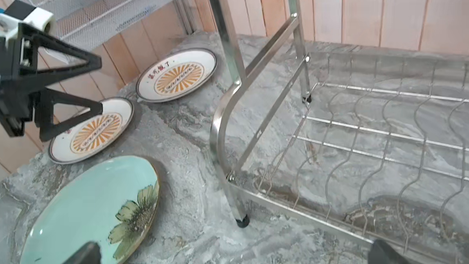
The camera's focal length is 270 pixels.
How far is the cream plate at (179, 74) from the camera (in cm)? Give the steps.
Real size ≈ 20.4 cm
Edge pixels: (138, 95), (215, 56)
Size in the image = √((215 − 138)² + (95 − 56)²) = 86 px
Depth = focal length × real size / size in the image = 270 × 20.4 / 86 = 64.0 cm
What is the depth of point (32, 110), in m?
0.34
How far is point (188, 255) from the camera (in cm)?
32.9
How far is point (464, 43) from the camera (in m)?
0.47
